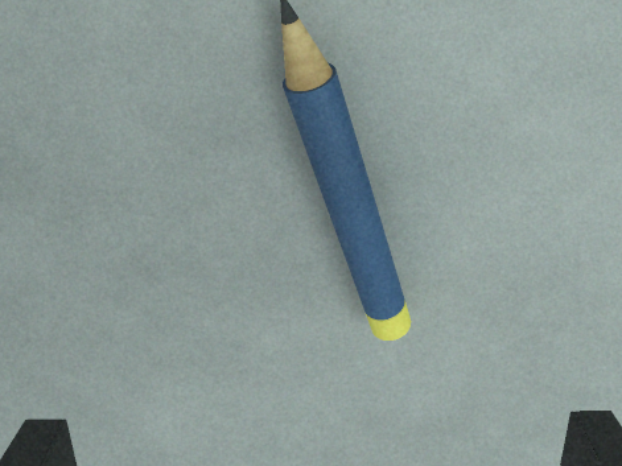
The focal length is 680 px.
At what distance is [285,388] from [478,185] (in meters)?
0.14

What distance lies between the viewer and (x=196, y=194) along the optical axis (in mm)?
224

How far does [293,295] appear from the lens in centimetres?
25.5

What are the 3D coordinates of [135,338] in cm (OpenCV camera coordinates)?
(-7.2, 4.3, 28.0)

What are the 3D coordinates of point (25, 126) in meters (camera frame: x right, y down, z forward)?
(-0.087, -0.033, 0.209)

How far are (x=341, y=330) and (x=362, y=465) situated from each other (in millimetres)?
107

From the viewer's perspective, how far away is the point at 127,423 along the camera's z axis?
12.85 inches

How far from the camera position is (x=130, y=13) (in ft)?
0.59

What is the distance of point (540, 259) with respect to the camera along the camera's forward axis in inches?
9.24

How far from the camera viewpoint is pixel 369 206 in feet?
0.68

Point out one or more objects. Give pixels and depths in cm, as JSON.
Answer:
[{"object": "marker", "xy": [342, 177], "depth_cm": 19.6}]

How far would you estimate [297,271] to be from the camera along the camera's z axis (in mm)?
246

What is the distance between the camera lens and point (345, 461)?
0.34 m
